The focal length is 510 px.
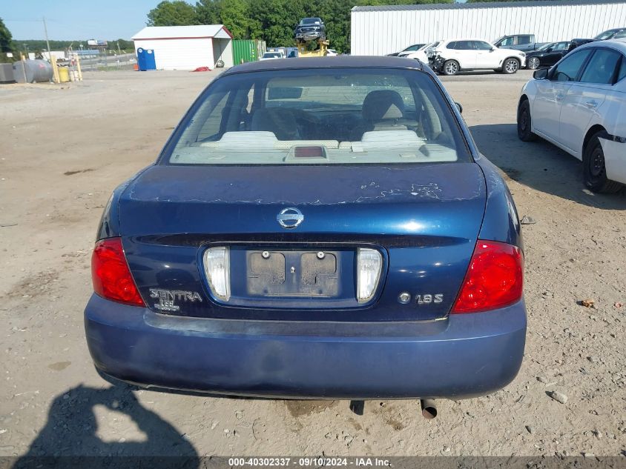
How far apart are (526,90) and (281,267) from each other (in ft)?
24.4

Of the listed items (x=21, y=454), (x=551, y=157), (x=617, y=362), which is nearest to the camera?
(x=21, y=454)

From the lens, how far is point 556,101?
6.76 m

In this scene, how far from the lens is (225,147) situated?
265 cm

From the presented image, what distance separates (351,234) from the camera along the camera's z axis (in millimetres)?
1823

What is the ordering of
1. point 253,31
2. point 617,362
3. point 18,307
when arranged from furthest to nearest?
point 253,31, point 18,307, point 617,362

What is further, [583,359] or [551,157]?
[551,157]

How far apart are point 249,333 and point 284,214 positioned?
47cm

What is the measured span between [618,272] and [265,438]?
3114 millimetres

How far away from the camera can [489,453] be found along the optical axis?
2.26 m

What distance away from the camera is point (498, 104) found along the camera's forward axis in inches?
528

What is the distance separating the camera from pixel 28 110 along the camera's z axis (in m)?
16.1

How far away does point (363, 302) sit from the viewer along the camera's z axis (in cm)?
191

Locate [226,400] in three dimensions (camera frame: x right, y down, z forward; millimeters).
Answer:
(-448, 861, 2649)

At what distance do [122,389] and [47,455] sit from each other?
1.58ft

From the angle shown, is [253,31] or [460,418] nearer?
[460,418]

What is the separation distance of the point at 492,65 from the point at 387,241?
82.6 feet

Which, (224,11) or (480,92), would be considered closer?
(480,92)

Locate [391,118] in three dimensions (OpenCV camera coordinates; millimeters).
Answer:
(453, -674, 2961)

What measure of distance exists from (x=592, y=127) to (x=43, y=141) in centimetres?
975

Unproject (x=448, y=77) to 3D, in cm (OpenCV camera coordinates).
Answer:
(613, -712, 2315)

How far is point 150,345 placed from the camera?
1.95 meters

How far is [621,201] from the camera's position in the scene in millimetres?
5583
